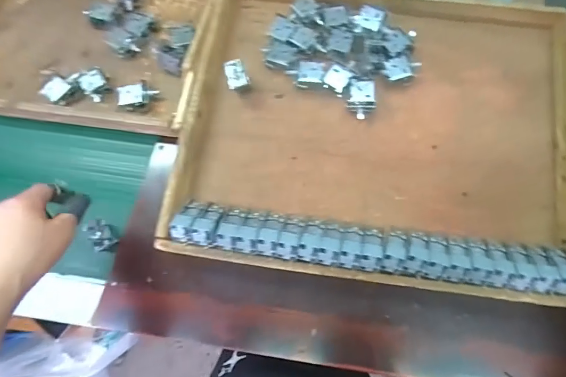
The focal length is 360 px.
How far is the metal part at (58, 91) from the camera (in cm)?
54.2
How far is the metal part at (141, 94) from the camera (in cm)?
53.5
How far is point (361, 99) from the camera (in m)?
0.485
